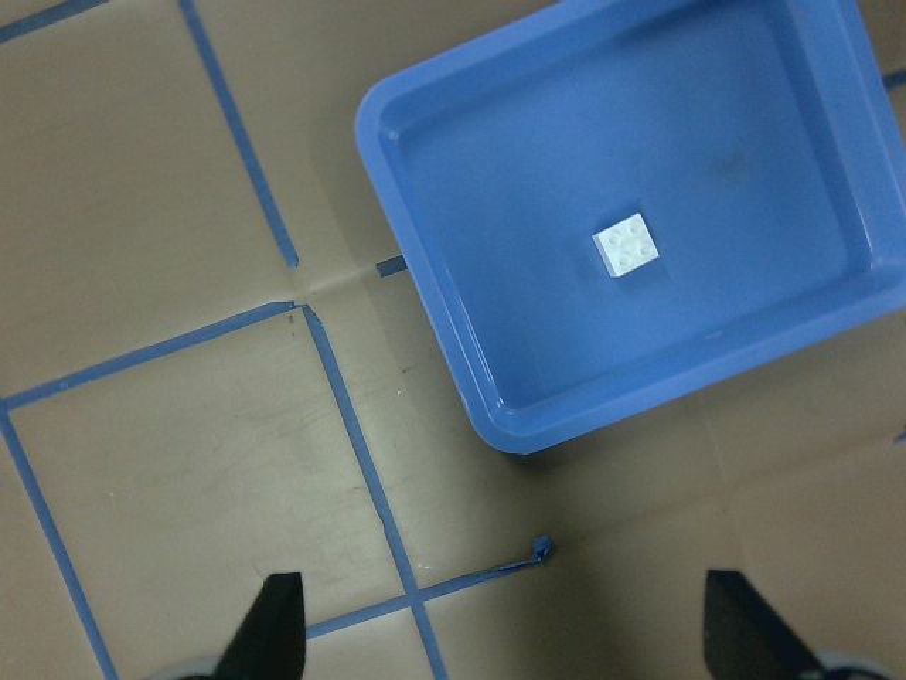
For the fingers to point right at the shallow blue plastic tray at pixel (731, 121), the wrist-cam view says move up.
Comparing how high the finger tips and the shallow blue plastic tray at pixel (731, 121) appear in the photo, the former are lower.
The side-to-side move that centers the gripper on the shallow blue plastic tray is 17.7 centimeters to the right.
